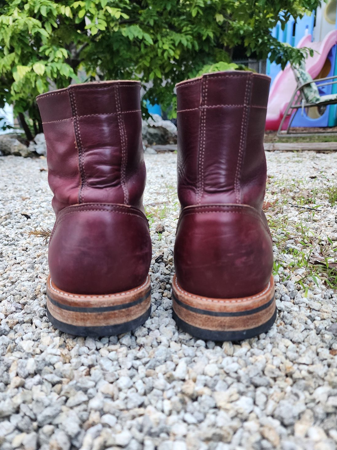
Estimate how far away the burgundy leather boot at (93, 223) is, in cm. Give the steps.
Edges: (90, 83), (101, 335)
Physical size ≈ 17.6 cm
Apparent size = √((101 - 90)² + (335 - 83)²) = 252 px
Focal length ≈ 360 px
Depth = focal length · physical size / apparent size = 360 · 17.6 / 252 = 25.1 cm
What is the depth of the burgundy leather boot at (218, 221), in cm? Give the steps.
Edges: (217, 72), (225, 340)
Physical size ≈ 18.5 cm
Apparent size = √((225 - 217)² + (340 - 72)²) = 268 px
Depth = focal length · physical size / apparent size = 360 · 18.5 / 268 = 24.9 cm
